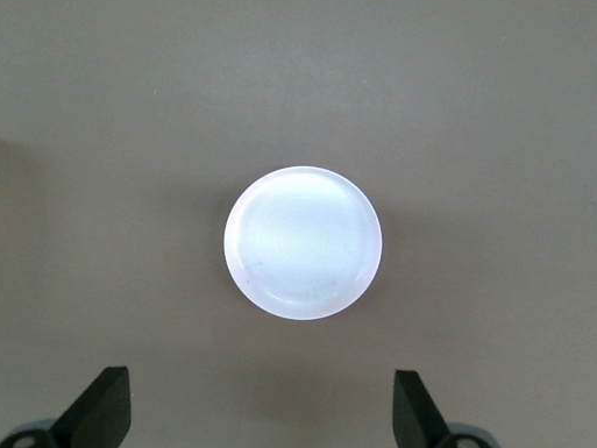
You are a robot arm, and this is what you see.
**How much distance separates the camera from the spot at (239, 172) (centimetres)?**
54 centimetres.

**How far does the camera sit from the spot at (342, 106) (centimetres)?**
52 centimetres.

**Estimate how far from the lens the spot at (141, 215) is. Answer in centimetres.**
55 centimetres.

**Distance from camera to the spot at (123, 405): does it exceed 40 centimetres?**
No.

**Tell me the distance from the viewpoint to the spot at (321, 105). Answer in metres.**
0.52 metres.

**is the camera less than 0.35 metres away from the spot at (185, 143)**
No.

